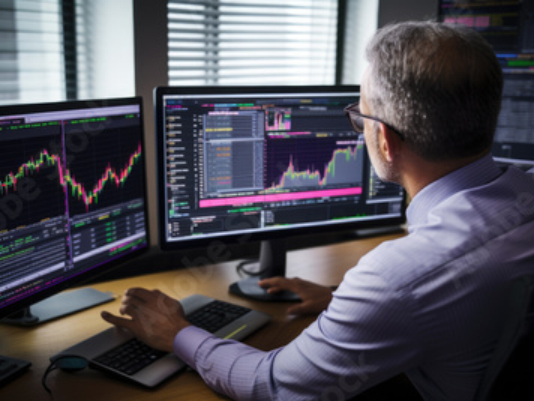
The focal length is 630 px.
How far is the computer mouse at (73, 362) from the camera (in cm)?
129.5
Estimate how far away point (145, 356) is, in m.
1.364
